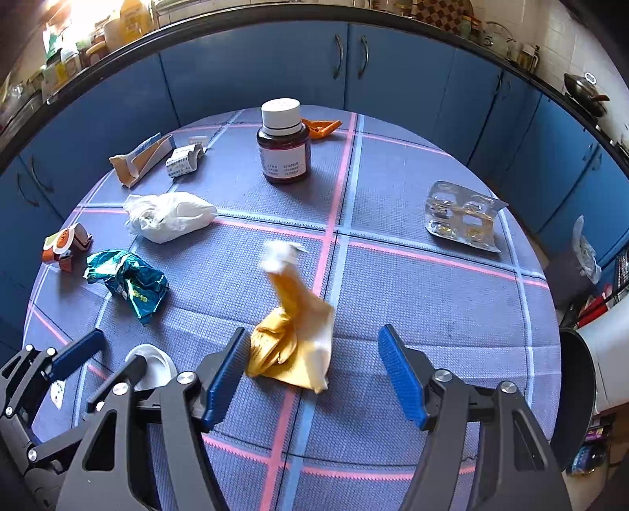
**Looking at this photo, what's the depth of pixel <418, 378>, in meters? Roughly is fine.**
0.07 m from the camera.

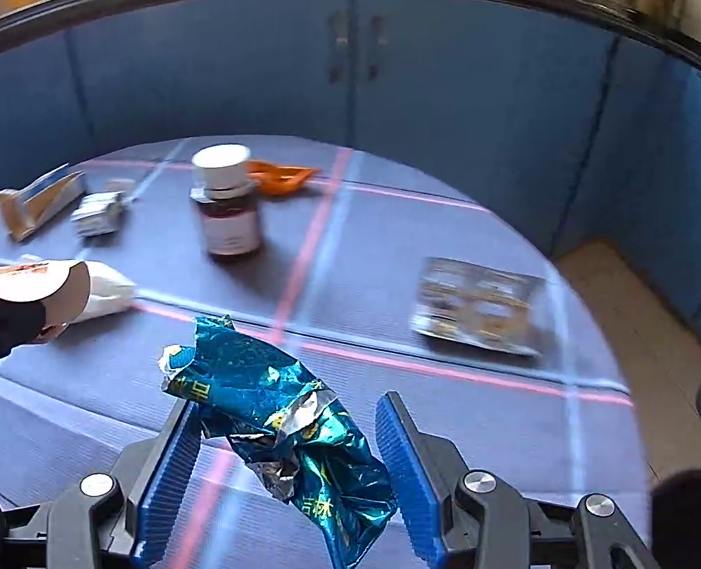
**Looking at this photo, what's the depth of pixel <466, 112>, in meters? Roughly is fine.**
0.72 m from the camera.

